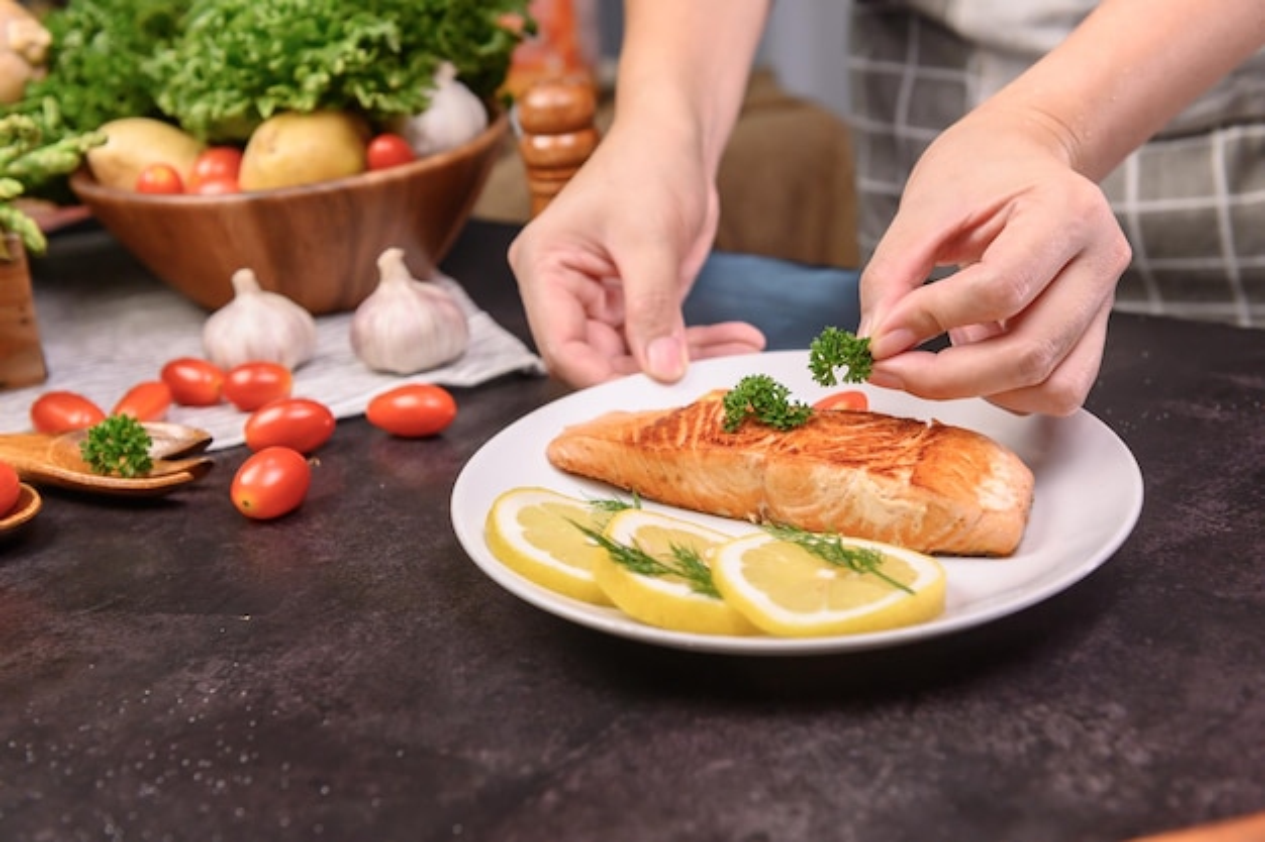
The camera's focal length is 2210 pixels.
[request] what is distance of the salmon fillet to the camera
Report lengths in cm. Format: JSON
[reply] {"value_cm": 75.7}
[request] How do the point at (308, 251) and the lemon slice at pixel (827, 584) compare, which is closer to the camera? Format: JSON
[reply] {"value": "lemon slice at pixel (827, 584)"}
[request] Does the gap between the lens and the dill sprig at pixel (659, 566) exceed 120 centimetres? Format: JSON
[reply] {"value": false}
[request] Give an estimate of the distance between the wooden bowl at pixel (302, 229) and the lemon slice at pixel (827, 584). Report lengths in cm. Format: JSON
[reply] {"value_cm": 46.5}
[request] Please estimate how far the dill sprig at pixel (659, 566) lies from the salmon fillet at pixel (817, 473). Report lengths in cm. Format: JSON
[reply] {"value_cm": 8.6}
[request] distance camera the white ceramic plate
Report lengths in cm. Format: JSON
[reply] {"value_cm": 71.0}
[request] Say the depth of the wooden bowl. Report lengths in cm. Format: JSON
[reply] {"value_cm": 106.2}
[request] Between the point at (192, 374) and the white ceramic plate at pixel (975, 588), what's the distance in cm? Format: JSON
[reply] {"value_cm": 42.4}
